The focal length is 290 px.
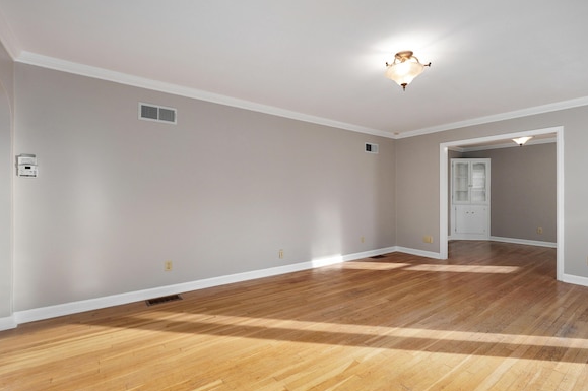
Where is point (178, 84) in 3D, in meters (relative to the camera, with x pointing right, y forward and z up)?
(-1.48, 3.76, 1.42)

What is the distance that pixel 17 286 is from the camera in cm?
292

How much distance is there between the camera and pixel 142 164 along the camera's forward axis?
3.59 meters

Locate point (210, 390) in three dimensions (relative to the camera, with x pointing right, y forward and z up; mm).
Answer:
(-556, 1935, -1305)

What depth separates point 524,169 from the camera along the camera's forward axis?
24.3 feet

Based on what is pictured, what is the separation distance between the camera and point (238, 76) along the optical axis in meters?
3.46

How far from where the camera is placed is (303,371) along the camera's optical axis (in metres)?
2.13

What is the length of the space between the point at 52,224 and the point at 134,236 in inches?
30.6

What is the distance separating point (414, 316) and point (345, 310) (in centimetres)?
74

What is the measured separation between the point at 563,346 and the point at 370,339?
5.32 feet

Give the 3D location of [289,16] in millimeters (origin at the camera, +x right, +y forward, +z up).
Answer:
(-30, 2288, 1398)

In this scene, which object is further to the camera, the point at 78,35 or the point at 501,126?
the point at 501,126

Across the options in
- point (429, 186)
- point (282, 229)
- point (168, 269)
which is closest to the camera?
point (168, 269)

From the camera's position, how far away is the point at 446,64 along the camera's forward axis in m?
3.06

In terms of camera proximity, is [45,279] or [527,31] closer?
[527,31]

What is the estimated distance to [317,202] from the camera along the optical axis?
5273 millimetres

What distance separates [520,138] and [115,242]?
6724 millimetres

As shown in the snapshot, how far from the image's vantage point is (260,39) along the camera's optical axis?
2.62m

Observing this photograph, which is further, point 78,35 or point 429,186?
point 429,186

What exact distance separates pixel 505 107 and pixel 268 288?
15.1 ft

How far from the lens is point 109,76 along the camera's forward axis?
11.1 ft

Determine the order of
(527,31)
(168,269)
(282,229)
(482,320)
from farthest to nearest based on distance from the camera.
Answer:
1. (282,229)
2. (168,269)
3. (482,320)
4. (527,31)

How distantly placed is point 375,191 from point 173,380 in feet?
16.8
